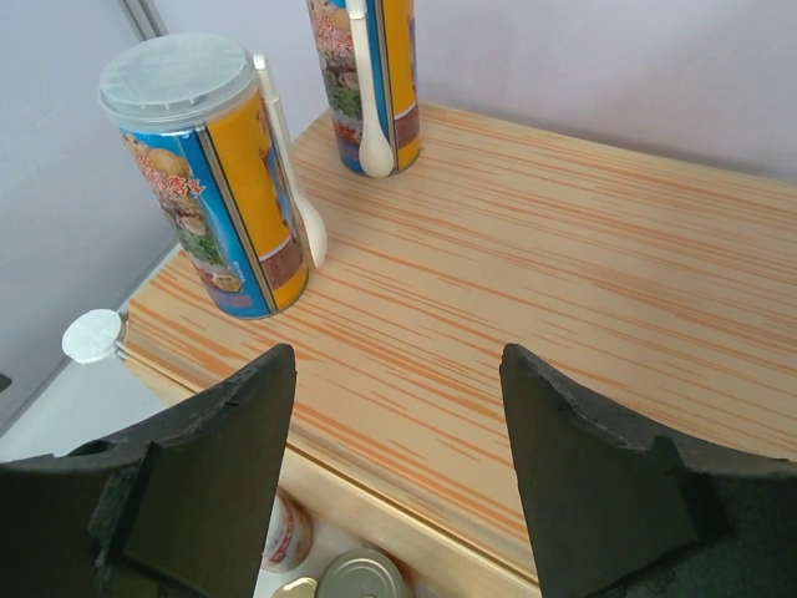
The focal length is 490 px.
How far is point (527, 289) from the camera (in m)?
0.297
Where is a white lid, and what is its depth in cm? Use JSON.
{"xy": [90, 339], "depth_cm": 29.2}
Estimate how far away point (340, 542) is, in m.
0.505
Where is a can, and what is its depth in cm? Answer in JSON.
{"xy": [181, 96], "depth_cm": 19.3}
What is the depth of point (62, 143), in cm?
65.1
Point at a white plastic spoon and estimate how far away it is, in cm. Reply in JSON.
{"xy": [314, 223], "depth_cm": 28.5}
